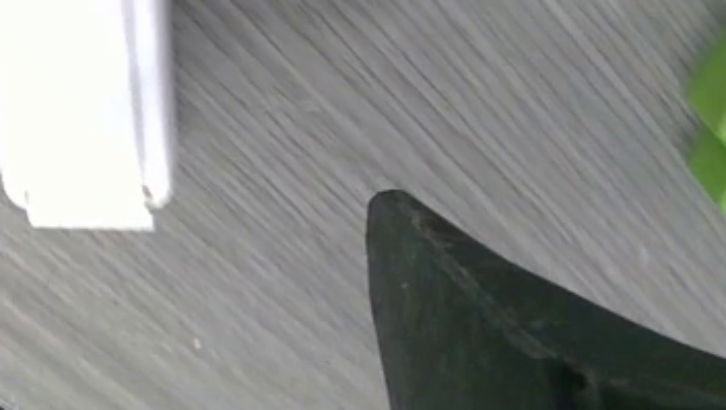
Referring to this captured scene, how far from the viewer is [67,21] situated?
0.155 m

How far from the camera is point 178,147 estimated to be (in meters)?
0.198

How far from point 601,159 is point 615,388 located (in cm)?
14.7

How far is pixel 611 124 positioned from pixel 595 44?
2.1 cm

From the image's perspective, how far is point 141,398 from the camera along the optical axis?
0.244m

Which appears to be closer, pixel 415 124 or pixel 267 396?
pixel 415 124

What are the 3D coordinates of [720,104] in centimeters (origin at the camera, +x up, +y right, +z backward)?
(2.1, 7.0, -19.3)

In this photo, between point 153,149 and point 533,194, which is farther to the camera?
point 533,194

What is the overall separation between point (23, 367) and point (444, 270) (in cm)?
16.4

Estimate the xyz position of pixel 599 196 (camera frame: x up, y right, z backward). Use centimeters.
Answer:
(0.3, 5.3, -21.9)

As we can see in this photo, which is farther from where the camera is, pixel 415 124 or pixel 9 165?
pixel 415 124

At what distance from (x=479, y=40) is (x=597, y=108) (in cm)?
3.2

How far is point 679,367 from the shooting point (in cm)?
8.2

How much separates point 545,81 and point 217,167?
74 millimetres

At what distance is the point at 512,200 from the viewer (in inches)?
8.55

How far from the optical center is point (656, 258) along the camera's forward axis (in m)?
0.231

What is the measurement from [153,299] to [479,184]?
0.085 metres

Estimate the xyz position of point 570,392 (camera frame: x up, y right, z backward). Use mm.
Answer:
(-15, 16, -78)

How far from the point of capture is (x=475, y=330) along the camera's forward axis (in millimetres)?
99

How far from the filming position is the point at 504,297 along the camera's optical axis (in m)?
0.101

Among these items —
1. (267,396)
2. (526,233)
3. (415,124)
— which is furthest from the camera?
(267,396)

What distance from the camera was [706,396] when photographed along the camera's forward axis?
0.232ft

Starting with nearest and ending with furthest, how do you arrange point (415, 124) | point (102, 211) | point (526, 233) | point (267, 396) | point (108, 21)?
1. point (108, 21)
2. point (102, 211)
3. point (415, 124)
4. point (526, 233)
5. point (267, 396)
